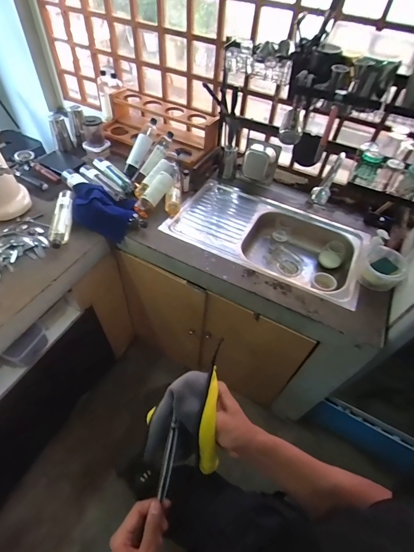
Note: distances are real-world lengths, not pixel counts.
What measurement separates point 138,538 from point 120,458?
1.236m

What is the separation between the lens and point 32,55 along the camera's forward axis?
1521 millimetres

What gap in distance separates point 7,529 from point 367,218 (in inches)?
79.59

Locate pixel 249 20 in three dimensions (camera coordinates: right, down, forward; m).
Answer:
(0.146, -0.880, 1.001)

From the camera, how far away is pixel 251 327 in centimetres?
111.4

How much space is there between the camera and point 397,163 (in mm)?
1020

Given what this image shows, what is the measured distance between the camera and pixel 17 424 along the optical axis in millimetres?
1389

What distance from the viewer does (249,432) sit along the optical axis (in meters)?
0.418

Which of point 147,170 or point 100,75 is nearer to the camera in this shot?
point 147,170

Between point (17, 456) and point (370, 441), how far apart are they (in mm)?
1632

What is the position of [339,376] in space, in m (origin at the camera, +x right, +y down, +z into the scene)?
(0.483, 0.367, 1.063)

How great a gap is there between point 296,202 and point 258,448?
1.125 meters

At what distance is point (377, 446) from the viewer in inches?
52.33

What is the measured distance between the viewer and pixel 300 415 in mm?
1408

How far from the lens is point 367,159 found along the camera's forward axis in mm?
1028

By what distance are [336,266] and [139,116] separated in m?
1.232

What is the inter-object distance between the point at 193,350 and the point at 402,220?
107.7cm

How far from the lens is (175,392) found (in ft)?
1.372

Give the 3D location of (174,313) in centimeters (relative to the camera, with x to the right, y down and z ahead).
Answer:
(-15.0, 17.1, 132.9)

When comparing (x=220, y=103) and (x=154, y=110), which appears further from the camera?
(x=154, y=110)

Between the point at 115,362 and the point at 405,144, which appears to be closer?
the point at 405,144
